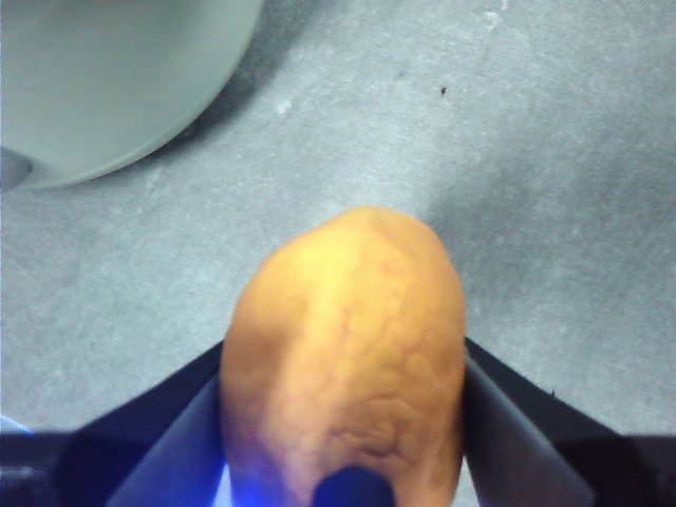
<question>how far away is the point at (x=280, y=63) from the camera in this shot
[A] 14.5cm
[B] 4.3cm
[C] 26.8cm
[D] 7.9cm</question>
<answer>[C] 26.8cm</answer>
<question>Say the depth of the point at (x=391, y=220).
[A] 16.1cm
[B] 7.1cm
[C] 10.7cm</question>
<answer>[C] 10.7cm</answer>
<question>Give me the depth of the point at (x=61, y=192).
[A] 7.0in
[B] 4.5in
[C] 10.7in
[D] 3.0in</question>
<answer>[C] 10.7in</answer>
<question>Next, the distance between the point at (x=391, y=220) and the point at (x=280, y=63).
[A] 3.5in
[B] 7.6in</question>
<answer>[B] 7.6in</answer>
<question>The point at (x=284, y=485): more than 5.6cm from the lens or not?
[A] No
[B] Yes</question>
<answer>[B] Yes</answer>
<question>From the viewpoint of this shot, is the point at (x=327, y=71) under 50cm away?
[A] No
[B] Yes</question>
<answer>[B] Yes</answer>
